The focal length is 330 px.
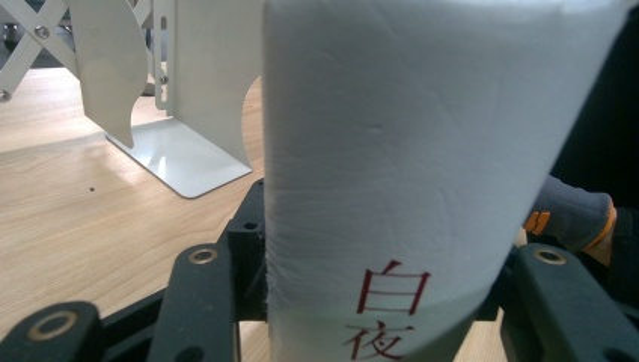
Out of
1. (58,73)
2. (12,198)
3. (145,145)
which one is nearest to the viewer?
(12,198)

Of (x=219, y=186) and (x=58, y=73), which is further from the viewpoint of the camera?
(x=58, y=73)

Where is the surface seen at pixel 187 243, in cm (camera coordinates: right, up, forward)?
(-10.4, -4.9, 25.8)

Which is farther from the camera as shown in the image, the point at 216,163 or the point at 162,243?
the point at 216,163

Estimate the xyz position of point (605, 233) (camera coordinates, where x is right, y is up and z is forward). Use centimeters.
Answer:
(22.8, -4.1, 25.9)

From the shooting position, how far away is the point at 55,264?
21.4cm

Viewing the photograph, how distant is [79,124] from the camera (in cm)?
33.8

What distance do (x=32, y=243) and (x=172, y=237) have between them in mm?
88

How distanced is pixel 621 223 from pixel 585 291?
273mm

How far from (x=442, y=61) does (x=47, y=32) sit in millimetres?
343

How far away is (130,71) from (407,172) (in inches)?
10.89

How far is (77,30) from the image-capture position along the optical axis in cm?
27.1

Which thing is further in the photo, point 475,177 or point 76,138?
point 76,138

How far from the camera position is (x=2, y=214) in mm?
231

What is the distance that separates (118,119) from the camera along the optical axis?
0.952ft

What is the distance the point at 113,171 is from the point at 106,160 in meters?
0.019

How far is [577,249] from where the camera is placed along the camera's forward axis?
0.896ft

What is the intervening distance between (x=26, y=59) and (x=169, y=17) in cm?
12.9

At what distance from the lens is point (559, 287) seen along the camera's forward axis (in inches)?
2.42

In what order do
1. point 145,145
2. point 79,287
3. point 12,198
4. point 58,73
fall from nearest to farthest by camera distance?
1. point 79,287
2. point 12,198
3. point 145,145
4. point 58,73

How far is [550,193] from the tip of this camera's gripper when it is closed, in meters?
0.235

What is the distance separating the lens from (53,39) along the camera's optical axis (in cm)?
27.0

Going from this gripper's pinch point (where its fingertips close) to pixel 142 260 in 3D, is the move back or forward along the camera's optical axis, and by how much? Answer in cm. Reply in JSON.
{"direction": "forward", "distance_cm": 12.1}

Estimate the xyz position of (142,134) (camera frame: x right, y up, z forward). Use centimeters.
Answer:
(-19.1, 5.0, 35.1)

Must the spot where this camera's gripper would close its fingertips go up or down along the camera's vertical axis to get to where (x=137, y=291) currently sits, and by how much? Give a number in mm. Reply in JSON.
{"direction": "down", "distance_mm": 66}

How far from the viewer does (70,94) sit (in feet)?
1.237

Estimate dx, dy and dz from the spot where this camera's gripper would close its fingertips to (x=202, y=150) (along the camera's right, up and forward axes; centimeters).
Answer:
(-13.9, 4.2, 24.8)
